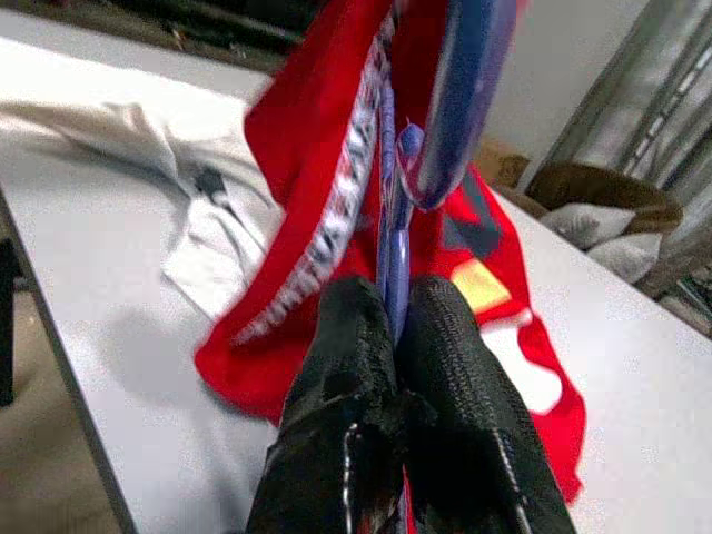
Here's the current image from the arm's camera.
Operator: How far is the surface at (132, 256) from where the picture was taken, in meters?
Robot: 0.304
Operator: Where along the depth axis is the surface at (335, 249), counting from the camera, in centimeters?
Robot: 17.2
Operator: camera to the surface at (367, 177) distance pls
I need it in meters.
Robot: 0.161
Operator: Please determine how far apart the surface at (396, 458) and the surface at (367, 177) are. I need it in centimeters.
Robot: 11.5
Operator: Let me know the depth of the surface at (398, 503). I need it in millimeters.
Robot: 64
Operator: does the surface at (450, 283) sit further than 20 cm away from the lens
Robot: no
